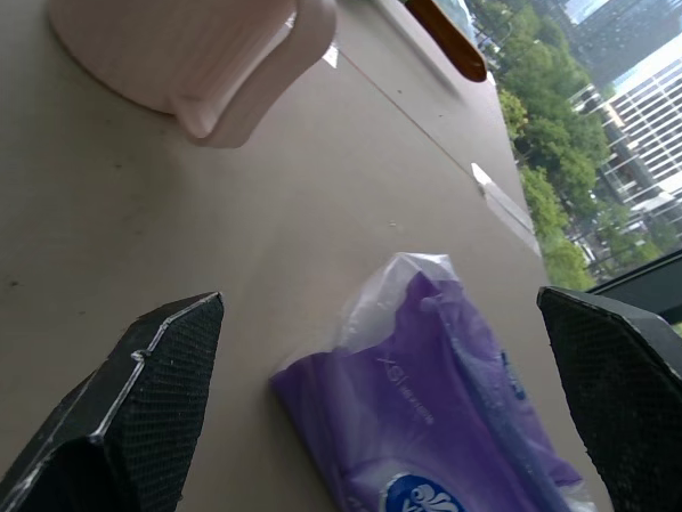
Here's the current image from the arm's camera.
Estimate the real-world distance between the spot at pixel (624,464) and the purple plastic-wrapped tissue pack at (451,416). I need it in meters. roughly 0.082 meters
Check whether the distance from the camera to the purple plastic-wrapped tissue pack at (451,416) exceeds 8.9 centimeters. yep
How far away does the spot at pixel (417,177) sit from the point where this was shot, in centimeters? roughly 34.1 centimeters
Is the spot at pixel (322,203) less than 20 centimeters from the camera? nope
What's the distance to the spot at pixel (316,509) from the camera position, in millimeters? roughly 145 millimeters
